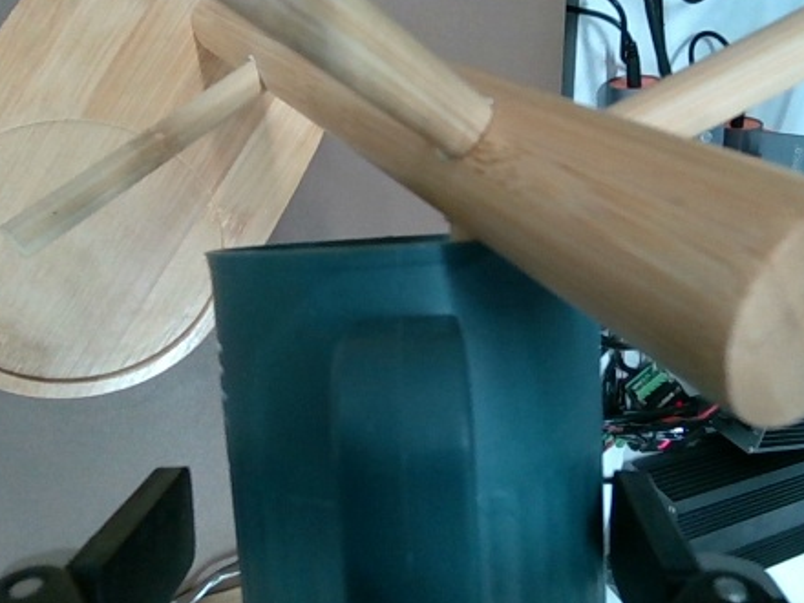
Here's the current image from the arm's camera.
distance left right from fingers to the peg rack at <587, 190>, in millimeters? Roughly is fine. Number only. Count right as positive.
26
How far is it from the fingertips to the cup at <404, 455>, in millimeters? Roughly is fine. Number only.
69
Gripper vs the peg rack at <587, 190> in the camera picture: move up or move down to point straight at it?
up
